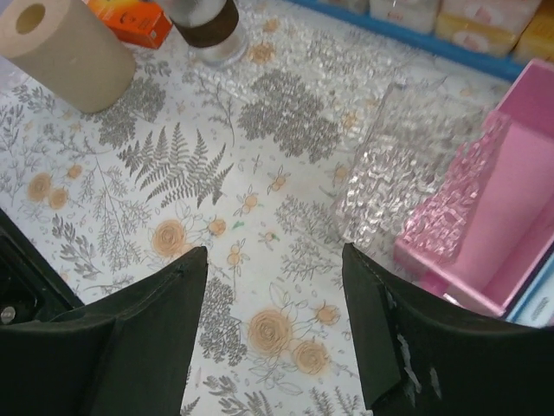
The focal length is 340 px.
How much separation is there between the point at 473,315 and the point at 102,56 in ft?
1.505

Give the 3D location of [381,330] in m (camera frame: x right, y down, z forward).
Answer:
(0.029, 0.034, 0.096)

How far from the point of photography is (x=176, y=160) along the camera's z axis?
390 mm

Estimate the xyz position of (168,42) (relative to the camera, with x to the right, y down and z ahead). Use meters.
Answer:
(-0.145, -0.226, 0.449)

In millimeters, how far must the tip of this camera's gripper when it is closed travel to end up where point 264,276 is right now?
178

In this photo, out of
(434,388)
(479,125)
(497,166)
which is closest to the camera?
(434,388)

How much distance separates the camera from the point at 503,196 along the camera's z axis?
0.281 m

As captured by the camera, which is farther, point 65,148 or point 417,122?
point 65,148

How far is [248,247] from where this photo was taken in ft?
1.099

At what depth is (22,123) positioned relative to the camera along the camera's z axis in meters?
0.485

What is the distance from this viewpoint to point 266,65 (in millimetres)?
392

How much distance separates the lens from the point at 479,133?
0.211 meters

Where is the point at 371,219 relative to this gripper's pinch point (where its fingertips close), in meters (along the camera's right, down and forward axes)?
(0.061, -0.014, 0.064)

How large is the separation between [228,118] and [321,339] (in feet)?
0.832

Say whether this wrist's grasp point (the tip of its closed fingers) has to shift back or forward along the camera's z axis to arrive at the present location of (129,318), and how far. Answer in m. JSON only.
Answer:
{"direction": "back", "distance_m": 0.075}

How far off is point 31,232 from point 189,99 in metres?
0.257

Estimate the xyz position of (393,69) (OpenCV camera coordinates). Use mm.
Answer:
(119, -146, 346)

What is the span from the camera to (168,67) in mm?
436

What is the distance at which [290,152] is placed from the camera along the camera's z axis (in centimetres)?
35.2

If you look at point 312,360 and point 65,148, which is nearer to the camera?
point 312,360

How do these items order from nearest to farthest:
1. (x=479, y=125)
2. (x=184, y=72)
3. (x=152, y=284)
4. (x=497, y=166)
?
(x=152, y=284) < (x=479, y=125) < (x=497, y=166) < (x=184, y=72)

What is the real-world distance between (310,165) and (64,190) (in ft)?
1.026

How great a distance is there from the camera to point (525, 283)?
0.209 meters

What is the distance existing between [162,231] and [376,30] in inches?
12.40

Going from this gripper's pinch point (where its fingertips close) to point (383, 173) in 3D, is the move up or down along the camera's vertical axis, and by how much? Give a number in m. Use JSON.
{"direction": "up", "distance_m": 0.044}

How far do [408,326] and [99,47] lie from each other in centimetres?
45.0

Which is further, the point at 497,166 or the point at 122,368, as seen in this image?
the point at 497,166
